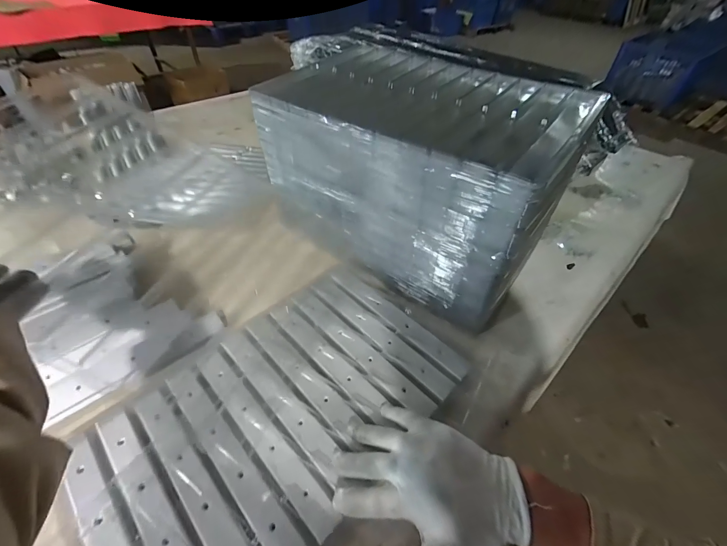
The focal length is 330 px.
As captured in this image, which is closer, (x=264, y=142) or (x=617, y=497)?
(x=264, y=142)

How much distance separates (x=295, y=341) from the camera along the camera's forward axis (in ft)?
1.492

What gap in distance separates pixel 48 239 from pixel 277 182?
31.4cm

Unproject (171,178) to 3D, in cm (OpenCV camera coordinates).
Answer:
(-30.8, -15.1, 52.2)

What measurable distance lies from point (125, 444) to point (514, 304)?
549 millimetres

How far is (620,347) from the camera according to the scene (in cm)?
111.3

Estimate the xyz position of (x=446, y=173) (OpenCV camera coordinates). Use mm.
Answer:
(94, -112, 368)

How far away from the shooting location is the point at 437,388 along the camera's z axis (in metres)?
0.416

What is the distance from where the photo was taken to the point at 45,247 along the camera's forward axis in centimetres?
38.6

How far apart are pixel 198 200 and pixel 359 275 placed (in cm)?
30.4

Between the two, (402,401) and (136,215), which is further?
(136,215)

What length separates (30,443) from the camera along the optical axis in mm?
210

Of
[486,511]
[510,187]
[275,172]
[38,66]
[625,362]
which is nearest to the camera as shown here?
[486,511]

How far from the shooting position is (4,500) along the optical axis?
0.188m

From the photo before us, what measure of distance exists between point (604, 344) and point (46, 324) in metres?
1.458

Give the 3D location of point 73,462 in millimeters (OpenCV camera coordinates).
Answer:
(-302, 198, 339)

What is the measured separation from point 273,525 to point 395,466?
13.2 cm

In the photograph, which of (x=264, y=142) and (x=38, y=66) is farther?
(x=38, y=66)

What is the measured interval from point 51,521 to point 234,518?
16.8cm

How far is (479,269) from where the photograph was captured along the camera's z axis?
413 millimetres

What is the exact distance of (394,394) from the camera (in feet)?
1.329

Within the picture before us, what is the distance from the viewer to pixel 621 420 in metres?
1.173

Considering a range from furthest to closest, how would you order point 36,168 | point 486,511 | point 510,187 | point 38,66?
point 38,66
point 36,168
point 510,187
point 486,511
